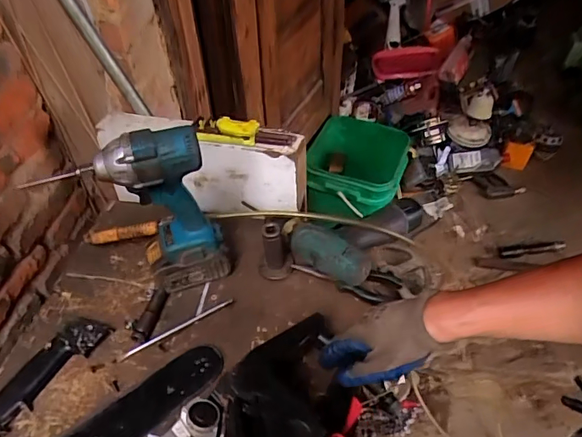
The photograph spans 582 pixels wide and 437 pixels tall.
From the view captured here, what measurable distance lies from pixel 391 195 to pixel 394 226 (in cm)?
83.5

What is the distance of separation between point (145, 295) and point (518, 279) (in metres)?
0.50

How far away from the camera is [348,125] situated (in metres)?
1.75

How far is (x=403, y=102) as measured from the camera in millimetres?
2043

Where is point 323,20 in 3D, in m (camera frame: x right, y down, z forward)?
(0.098, -0.596, 1.430)

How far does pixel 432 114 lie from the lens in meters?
1.92

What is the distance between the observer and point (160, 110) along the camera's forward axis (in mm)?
1071

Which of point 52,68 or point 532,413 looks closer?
point 52,68

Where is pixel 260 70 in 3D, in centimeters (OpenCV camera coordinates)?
(-7.7, -37.6, 120.4)

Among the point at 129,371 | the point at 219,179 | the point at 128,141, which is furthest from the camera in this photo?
the point at 219,179

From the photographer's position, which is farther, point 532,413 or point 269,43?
point 532,413

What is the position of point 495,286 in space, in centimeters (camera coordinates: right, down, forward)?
(20.6, 6.9, 48.0)

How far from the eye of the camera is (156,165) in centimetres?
54.9

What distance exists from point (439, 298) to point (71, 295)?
1.732 ft

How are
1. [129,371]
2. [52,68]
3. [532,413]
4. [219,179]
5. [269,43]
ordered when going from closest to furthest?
1. [129,371]
2. [219,179]
3. [52,68]
4. [269,43]
5. [532,413]

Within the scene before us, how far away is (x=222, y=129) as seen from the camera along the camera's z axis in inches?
29.81

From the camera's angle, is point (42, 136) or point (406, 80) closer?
point (42, 136)

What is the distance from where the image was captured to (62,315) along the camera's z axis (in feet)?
2.23

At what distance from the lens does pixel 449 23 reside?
6.832 feet

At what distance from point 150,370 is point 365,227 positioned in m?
0.36

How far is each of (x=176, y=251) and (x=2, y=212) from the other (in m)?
0.41

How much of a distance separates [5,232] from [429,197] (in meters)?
1.47

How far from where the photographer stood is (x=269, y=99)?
1.32m
